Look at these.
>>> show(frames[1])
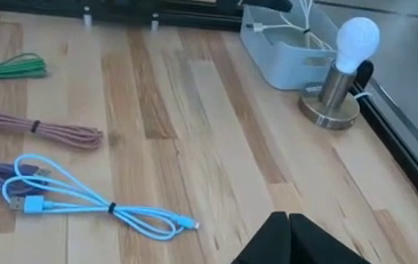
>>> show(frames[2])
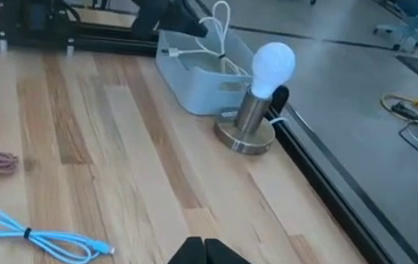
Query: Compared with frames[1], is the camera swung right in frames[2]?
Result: yes
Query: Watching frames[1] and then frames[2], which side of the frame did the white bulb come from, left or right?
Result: right
